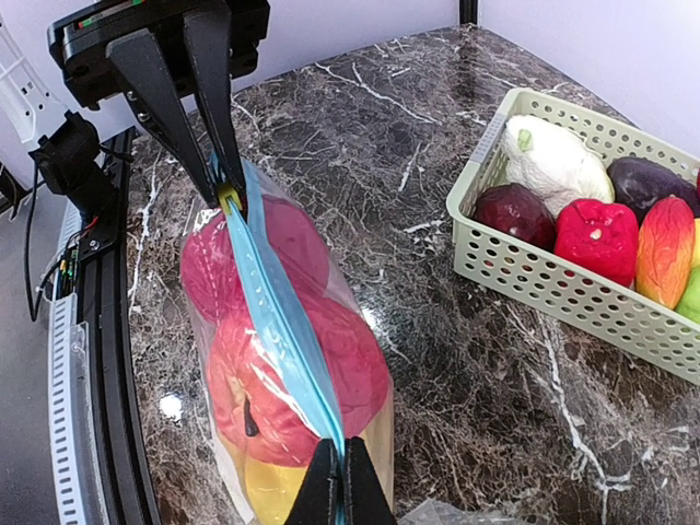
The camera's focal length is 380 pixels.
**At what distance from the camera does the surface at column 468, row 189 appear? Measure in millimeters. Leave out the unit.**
269

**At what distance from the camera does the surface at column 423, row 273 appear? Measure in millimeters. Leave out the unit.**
328

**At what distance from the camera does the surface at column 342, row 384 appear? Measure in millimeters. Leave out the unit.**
118

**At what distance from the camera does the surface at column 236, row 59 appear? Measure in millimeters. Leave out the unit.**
170

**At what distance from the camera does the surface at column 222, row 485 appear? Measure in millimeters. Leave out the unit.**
249

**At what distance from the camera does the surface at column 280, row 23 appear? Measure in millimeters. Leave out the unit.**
548

